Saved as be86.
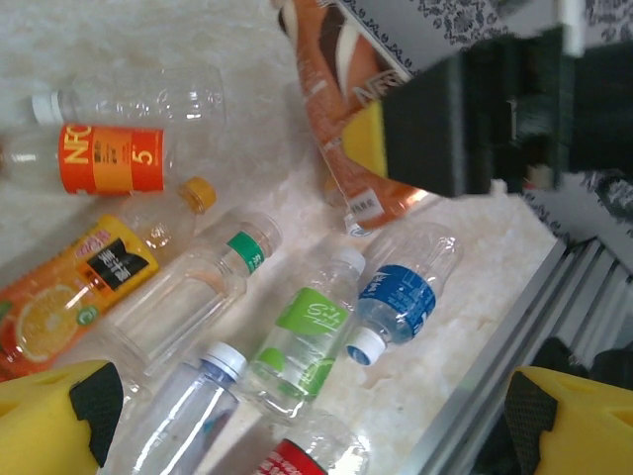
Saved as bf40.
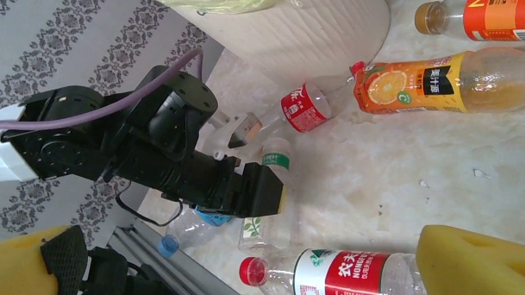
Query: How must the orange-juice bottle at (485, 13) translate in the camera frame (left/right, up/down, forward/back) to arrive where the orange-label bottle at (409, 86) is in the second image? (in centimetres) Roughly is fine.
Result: 7 centimeters to the left / 7 centimeters down / 2 centimeters forward
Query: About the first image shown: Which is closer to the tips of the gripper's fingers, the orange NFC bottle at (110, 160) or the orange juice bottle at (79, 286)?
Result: the orange juice bottle
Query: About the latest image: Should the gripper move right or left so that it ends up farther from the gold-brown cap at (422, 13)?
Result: left
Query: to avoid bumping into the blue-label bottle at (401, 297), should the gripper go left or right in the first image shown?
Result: left
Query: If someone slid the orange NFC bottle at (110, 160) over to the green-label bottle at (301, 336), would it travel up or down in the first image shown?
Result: down
